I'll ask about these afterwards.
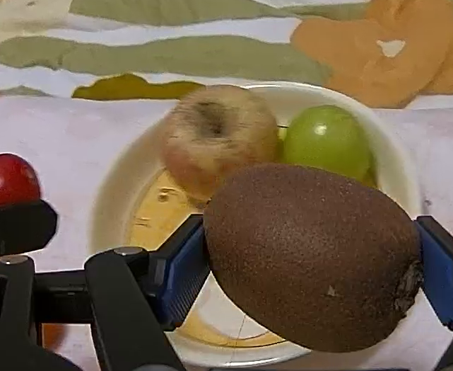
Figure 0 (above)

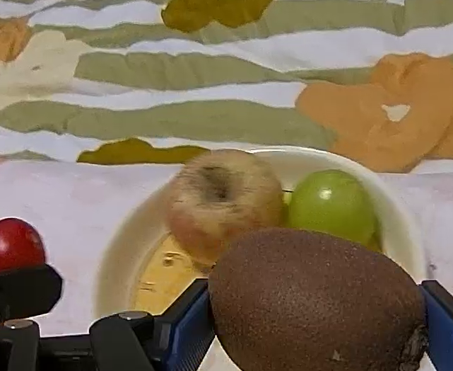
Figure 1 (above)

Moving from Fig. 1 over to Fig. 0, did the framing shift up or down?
Down.
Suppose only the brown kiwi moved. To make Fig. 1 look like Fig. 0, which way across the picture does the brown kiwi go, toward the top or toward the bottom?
Toward the top.
